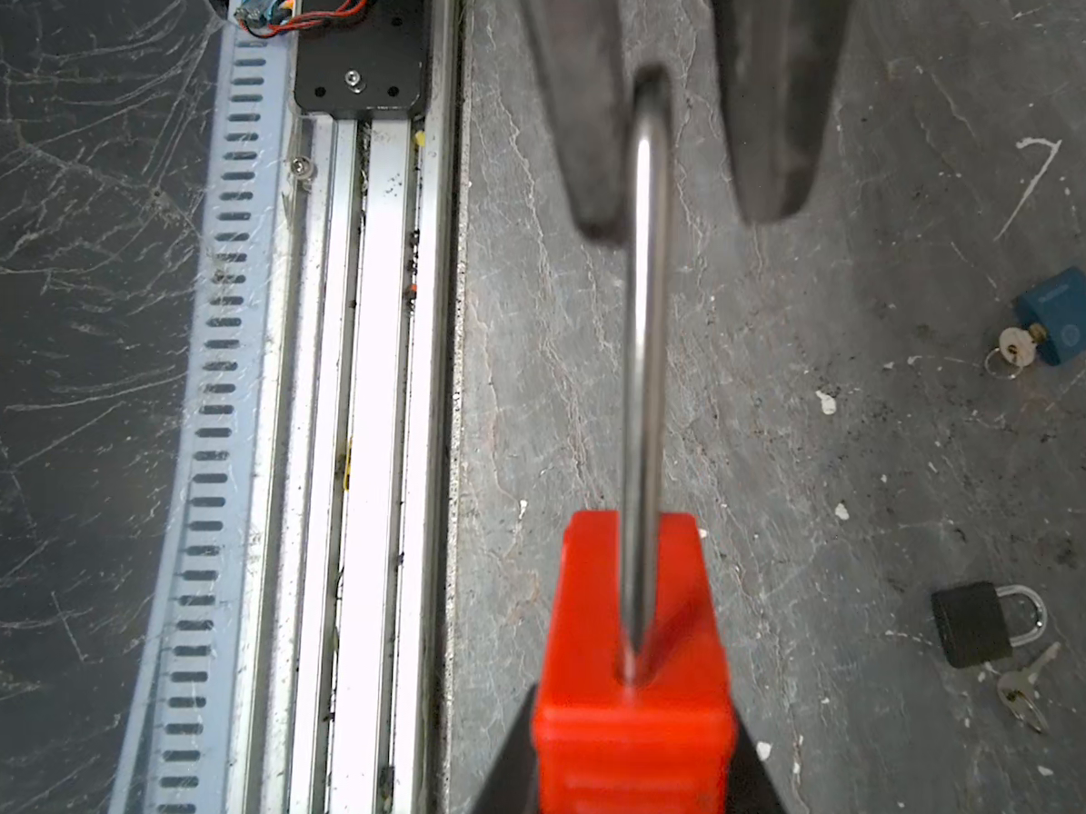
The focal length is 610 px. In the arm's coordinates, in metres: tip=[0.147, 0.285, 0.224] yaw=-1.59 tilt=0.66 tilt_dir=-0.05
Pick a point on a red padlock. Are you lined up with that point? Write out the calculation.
Red padlock: pixel (634, 754)
Spot straight below the gripper: (608, 560)
Error right in the picture ≈ 0.000 m
Error up in the picture ≈ 0.008 m, ignoring height (the point only appears below the landing spot because of the viewpoint)
Picture right, in the arm's axes = (cos(yaw), sin(yaw)) = (cos(-1.59), sin(-1.59)) = (-0.019, -1.000)
Picture up, in the arm's axes = (-sin(yaw), cos(yaw)) = (1.000, -0.019)
Move = error right · picture right + error up · picture up = 0.000 · (-0.019, -1.000) + 0.008 · (1.000, -0.019) = (0.008, 0.000) m
Goal = tip + move = (0.147, 0.285) + (0.008, 0.000) = (0.155, 0.285) m
Distance to move = √(0.008² + 0.000²) = 0.008 m
Lined up (within 0.02 m)? 0.008 < 0.02, so yes
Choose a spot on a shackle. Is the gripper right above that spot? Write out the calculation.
Shackle: pixel (648, 348)
Spot straight below the gripper: (608, 560)
Error right in the picture ≈ 0.001 m
Error up in the picture ≈ 0.043 m
Picture right, in the arm's axes = (cos(yaw), sin(yaw)) = (cos(-1.59), sin(-1.59)) = (-0.019, -1.000)
Picture up, in the arm's axes = (-sin(yaw), cos(yaw)) = (1.000, -0.019)
Move = error right · picture right + error up · picture up = 0.001 · (-0.019, -1.000) + 0.043 · (1.000, -0.019) = (0.043, -0.002) m
Goal = tip + move = (0.147, 0.285) + (0.043, -0.002) = (0.190, 0.283) m
Distance to move = √(0.043² + (-0.002)²) = 0.043 m
Lined up (within 0.02 m)? 0.043 ≥ 0.02, so no
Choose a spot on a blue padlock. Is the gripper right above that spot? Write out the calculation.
Blue padlock: pixel (1063, 316)
Spot straight below the gripper: (608, 560)
Error right in the picture ≈ 0.231 m
Error up in the picture ≈ 0.113 m
Picture right, in the arm's axes = (cos(yaw), sin(yaw)) = (cos(-1.59), sin(-1.59)) = (-0.019, -1.000)
Picture up, in the arm's axes = (-sin(yaw), cos(yaw)) = (1.000, -0.019)
Move = error right · picture right + error up · picture up = 0.231 · (-0.019, -1.000) + 0.113 · (1.000, -0.019) = (0.109, -0.233) m
Goal = tip + move = (0.147, 0.285) + (0.109, -0.233) = (0.256, 0.052) m
Distance to move = √(0.109² + (-0.233)²) = 0.257 m
Lined up (within 0.02 m)? 0.257 ≥ 0.02, so no
